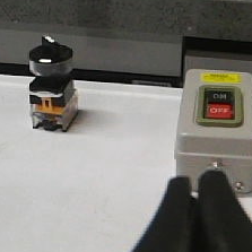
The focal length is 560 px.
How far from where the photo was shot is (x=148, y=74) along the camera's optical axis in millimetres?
541

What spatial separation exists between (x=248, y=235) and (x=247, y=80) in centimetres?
36.1

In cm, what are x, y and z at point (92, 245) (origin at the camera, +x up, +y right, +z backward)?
(-7.4, -2.0, -36.3)

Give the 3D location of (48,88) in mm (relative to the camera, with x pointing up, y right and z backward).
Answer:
(30, -61, -447)

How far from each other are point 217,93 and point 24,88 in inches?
7.91

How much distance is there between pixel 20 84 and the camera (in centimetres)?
54.2

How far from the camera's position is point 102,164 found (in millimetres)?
432

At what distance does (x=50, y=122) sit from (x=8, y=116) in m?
0.046

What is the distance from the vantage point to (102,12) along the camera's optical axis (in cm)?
49.7

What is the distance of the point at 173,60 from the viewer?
0.527 metres

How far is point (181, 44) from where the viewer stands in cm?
51.4

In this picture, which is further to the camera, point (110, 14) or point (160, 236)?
point (110, 14)

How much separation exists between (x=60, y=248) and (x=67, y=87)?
0.141 metres

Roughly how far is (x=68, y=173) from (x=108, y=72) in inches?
6.02

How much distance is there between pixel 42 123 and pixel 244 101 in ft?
0.550

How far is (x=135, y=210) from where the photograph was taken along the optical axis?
0.389 meters

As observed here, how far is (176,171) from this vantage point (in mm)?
395

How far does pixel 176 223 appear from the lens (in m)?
0.092

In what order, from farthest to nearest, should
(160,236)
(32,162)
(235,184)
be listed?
(32,162), (235,184), (160,236)

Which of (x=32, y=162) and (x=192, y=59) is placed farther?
(x=192, y=59)

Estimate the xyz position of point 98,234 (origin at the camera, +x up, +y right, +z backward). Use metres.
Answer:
(-0.069, -0.017, -0.371)

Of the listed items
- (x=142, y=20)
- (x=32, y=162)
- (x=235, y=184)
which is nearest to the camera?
(x=235, y=184)

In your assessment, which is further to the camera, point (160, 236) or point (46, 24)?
point (46, 24)
